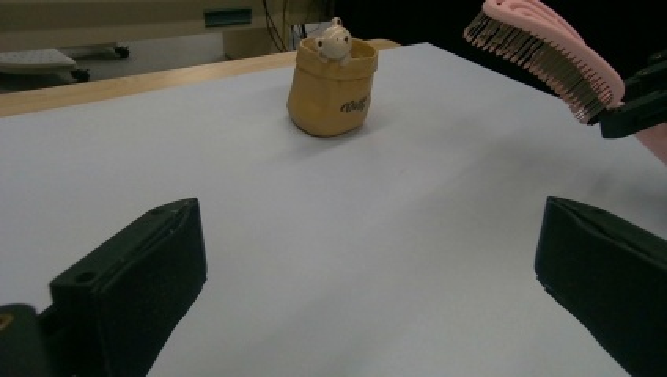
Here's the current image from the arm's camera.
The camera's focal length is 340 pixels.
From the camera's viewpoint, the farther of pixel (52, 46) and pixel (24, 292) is pixel (52, 46).
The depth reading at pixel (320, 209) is 261 millimeters.
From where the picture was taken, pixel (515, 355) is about 190 millimeters away.
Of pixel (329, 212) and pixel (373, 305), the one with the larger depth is pixel (329, 212).
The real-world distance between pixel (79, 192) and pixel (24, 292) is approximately 82 millimeters.
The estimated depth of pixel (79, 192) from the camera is 241 millimeters.
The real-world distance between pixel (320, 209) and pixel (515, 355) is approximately 154 millimeters.
